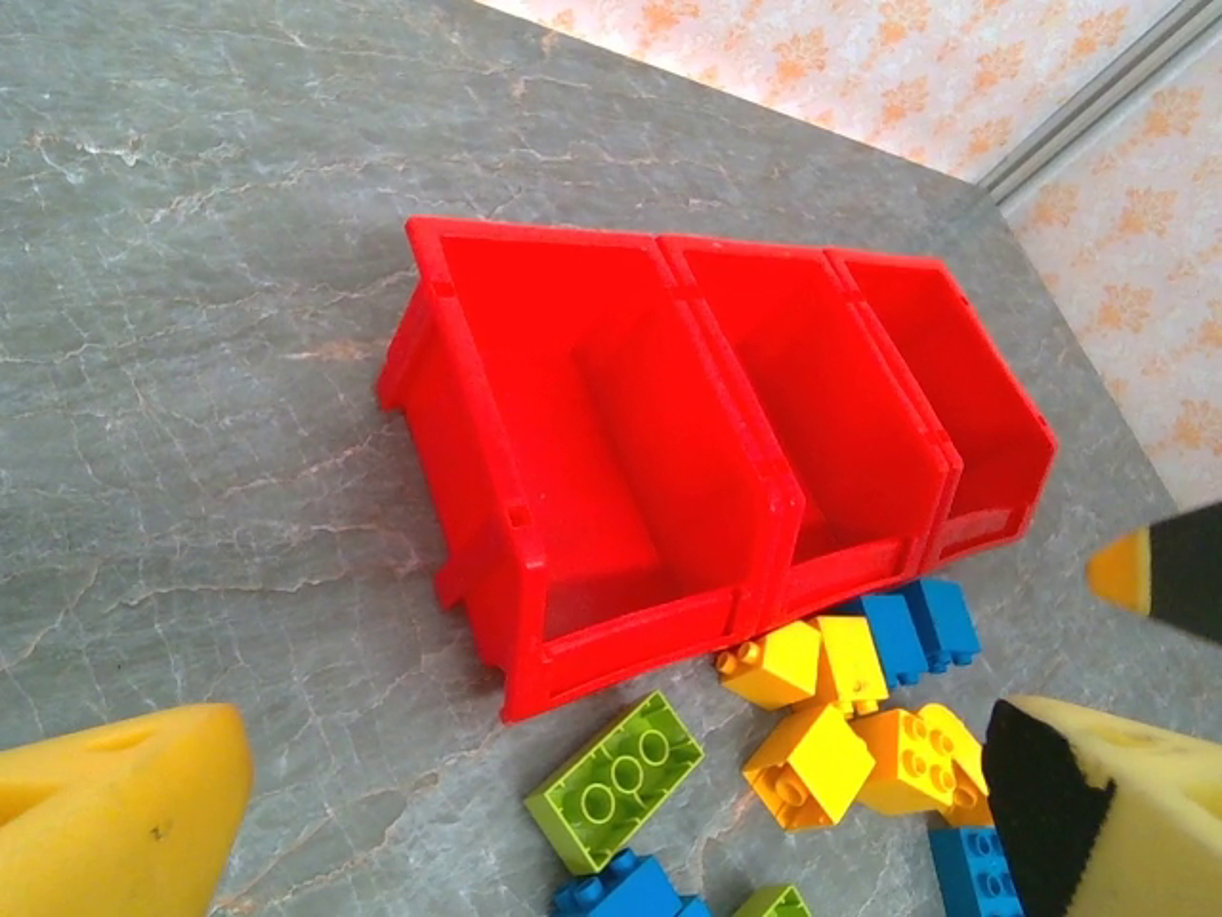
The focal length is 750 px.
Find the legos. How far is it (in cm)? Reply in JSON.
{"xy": [841, 734], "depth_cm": 31.7}
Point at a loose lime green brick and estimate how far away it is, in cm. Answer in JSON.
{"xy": [615, 780], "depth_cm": 28.1}
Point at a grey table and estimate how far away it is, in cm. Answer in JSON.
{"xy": [231, 383], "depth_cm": 29.5}
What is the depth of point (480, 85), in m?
0.47
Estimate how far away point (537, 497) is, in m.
0.34
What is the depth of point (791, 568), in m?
0.33
